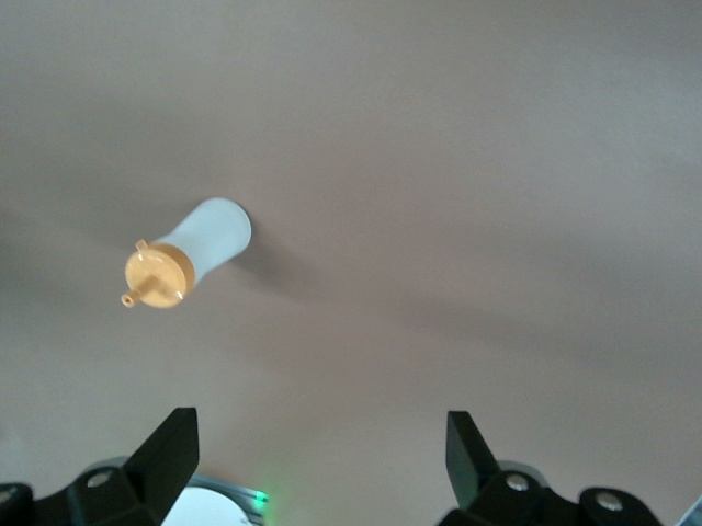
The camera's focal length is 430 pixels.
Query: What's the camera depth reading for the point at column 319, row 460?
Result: About 24.3 inches from the camera.
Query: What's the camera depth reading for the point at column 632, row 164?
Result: About 17.1 inches from the camera.
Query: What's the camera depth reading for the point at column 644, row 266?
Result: About 18.5 inches from the camera.
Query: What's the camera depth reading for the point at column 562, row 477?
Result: About 23.1 inches from the camera.
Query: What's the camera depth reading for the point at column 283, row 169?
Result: About 18.4 inches from the camera.
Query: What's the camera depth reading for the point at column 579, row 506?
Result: About 3.9 inches from the camera.
